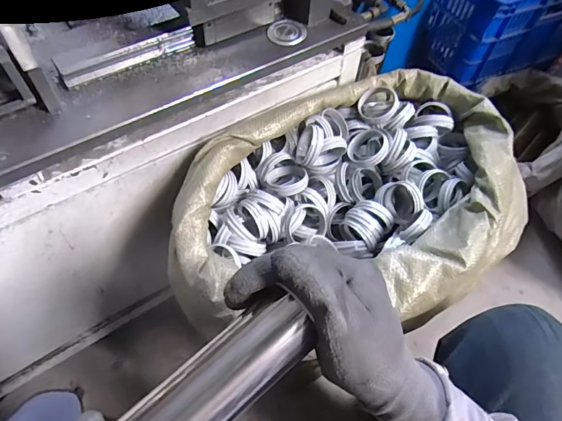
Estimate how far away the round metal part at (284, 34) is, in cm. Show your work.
Edges: (266, 32), (307, 32)
Real size ≈ 5.8 cm
Apparent size = 307 - 266 = 41 px
Focal length ≈ 410 px
Depth = focal length * real size / apparent size = 410 * 5.8 / 41 = 58.0 cm
